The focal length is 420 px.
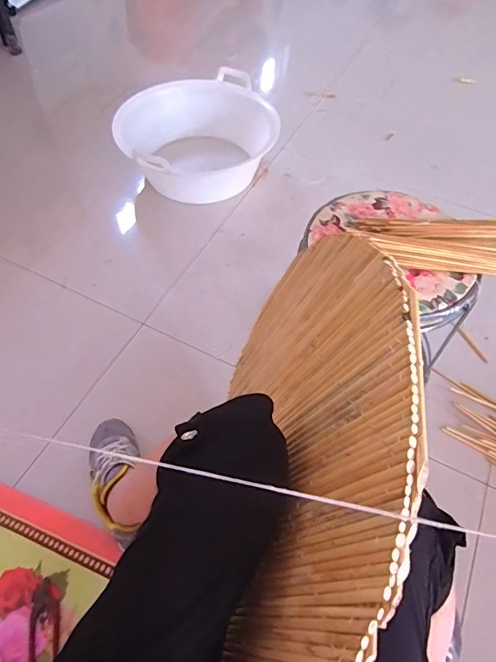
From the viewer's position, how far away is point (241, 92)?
1.344 meters

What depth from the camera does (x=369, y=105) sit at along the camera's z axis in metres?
1.537

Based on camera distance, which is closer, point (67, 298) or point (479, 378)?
point (479, 378)

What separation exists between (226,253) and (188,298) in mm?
160

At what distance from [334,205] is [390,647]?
62.8 cm

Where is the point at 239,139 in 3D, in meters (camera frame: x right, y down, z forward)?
(-0.029, -0.644, 1.408)

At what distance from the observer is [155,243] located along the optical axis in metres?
1.097

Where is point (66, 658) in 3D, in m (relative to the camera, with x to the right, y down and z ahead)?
(-0.166, 0.298, 0.381)

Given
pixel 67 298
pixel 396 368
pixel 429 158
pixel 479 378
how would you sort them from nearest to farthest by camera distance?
pixel 396 368
pixel 479 378
pixel 67 298
pixel 429 158

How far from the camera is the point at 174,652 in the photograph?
1.169 feet

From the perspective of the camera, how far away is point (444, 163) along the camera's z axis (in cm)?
136.9

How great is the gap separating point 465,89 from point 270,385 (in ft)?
5.334

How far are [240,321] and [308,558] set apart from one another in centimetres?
74.5

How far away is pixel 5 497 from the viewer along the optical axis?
2.577 ft

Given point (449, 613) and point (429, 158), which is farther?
point (429, 158)

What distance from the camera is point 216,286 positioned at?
1.086m

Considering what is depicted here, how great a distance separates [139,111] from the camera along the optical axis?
126.2cm

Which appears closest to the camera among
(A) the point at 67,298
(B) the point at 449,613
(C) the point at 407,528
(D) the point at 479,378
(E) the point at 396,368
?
(C) the point at 407,528

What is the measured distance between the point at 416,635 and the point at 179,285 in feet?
2.820

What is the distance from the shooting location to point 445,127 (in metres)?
1.465

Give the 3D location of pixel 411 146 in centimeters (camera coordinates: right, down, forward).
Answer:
(55.7, -62.7, 142.4)

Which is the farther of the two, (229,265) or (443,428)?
(229,265)

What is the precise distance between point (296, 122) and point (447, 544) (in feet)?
4.750
